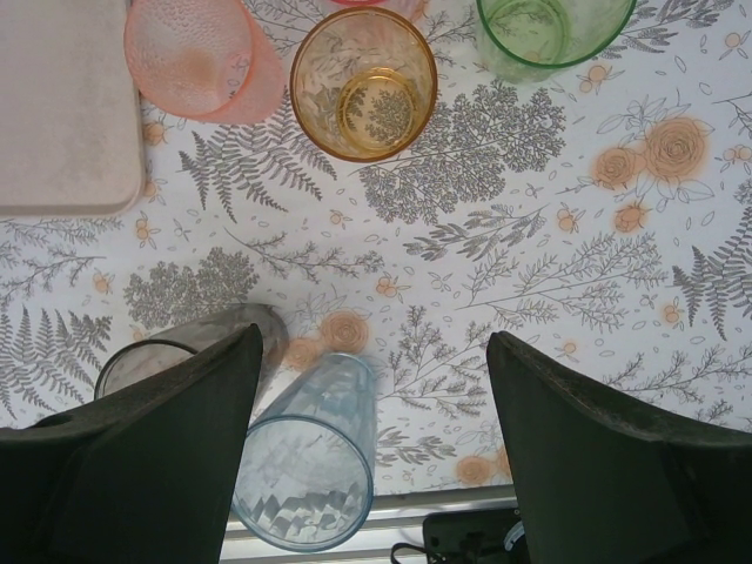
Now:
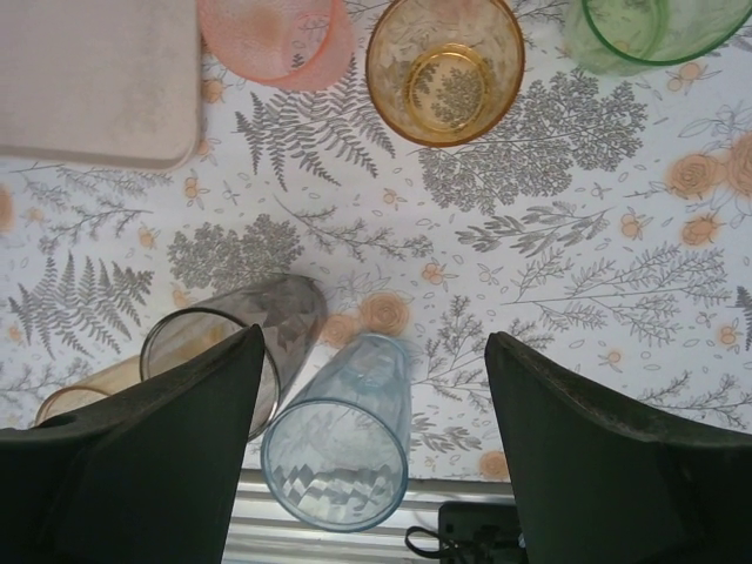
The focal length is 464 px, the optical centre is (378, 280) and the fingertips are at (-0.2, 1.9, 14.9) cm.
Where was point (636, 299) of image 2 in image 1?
[582, 289]
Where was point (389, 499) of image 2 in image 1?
[359, 512]
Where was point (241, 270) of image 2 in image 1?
[199, 305]
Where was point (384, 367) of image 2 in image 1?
[344, 382]
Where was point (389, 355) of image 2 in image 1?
[350, 370]
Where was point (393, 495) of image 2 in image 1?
[361, 509]
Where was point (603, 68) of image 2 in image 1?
[518, 77]
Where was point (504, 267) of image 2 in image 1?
[454, 273]
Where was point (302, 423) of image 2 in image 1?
[270, 449]
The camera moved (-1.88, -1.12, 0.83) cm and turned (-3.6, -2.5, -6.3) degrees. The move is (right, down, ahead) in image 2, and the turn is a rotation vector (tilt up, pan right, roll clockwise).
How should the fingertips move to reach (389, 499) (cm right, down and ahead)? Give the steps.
In image 1: (359, 512)
Lens distortion: small
Corrected for the turn = (359, 512) rotated by (3.6, 2.5, 6.3) degrees = (356, 474)
Disparity in x = 356 - 389 = -33 px
Pixels from centre = 356 - 378 = -22 px
Depth = (focal length × move right - pixels from centre × move ahead) / disparity = (464 × (-1.88) - (-22) × 0.83) / (-33) = (-872.32 - (-18.26)) / (-33) = -854.06 / (-33) = 25.9 cm
Right of the camera ≈ 0.6 cm
Down from the camera ≈ 12.4 cm
Offset = (right, down, depth) - fingertips = (0.6, 12.4, 25.9) - (-0.2, 1.9, 14.9) = (0.8, 10.5, 11.0) cm
If I closed now, would that point be between the fingertips? no
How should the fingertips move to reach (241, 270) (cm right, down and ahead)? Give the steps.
In image 1: (199, 305)
Lens distortion: small
Corrected for the turn = (199, 305) rotated by (3.6, 2.5, 6.3) degrees = (222, 257)
Disparity in x = 222 - 241 = -19 px
Pixels from centre = 222 - 378 = -156 px
Depth = (focal length × move right - pixels from centre × move ahead) / disparity = (464 × (-1.88) - (-156) × 0.83) / (-19) = (-872.32 - (-129.48)) / (-19) = -742.84 / (-19) = 39.1 cm
Right of the camera = (x - centre x) × depth / focal length = (241 - 378) × 39.1 / 464 = -11.5 cm
Down from the camera = (y - centre y) × depth / focal length = (270 - 280) × 39.1 / 464 = -0.8 cm
Offset = (right, down, depth) - fingertips = (-11.5, -0.8, 39.1) - (-0.2, 1.9, 14.9) = (-11.3, -2.7, 24.2) cm
If I closed now, would that point be between the fingertips? no
